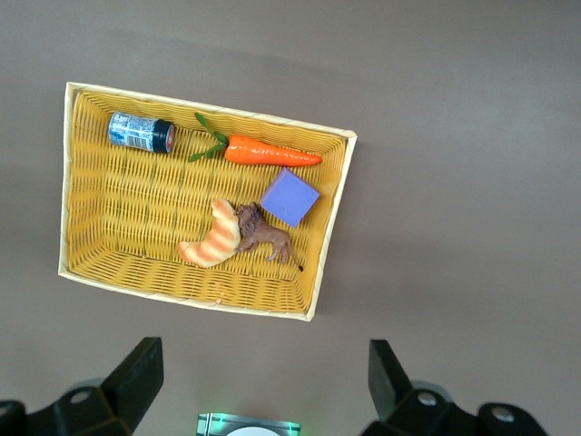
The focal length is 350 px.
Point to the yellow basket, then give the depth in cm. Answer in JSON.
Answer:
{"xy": [68, 182], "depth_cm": 48.8}

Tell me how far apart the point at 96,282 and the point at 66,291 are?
115mm

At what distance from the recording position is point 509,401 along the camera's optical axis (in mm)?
660

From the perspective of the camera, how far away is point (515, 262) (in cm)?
59.8

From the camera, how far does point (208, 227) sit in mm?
566

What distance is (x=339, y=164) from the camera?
50.1cm

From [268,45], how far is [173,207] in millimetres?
284

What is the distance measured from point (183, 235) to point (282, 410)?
37.4cm

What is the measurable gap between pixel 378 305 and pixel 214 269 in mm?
286

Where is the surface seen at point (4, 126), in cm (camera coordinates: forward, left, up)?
(52.6, 43.5, 14.0)

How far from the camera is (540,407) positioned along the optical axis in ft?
2.179

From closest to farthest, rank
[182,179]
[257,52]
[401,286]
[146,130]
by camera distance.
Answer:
[146,130] → [257,52] → [182,179] → [401,286]

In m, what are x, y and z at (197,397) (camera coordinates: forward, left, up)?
(0.639, 0.175, -0.326)

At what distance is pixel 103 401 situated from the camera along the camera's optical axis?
0.348ft

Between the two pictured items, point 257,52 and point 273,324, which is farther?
point 273,324

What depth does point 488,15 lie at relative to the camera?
0.513 meters

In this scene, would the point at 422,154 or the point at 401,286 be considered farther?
the point at 401,286

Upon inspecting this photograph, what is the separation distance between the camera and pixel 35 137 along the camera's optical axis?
1.741 ft
